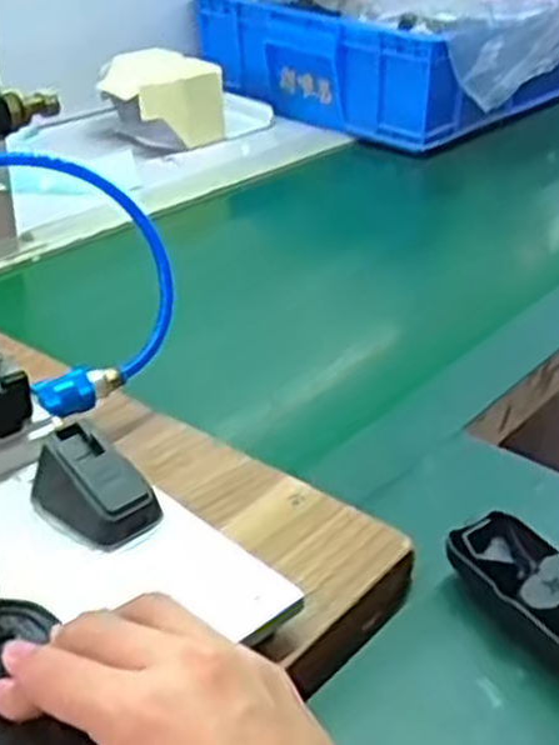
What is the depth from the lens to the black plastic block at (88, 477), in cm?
51.7
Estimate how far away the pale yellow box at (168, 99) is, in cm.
115.8
